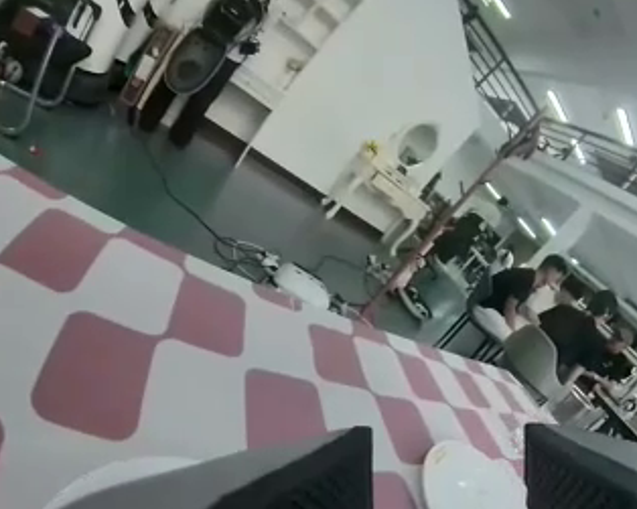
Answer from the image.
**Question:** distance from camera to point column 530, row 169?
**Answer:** 435 centimeters

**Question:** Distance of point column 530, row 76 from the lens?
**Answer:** 624 centimeters

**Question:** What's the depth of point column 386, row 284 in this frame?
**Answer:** 172 centimeters

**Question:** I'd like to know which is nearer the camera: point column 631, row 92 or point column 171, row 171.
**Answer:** Point column 171, row 171

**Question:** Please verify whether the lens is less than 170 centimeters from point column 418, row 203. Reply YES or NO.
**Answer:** NO

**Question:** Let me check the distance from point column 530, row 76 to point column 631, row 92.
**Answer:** 306 centimeters

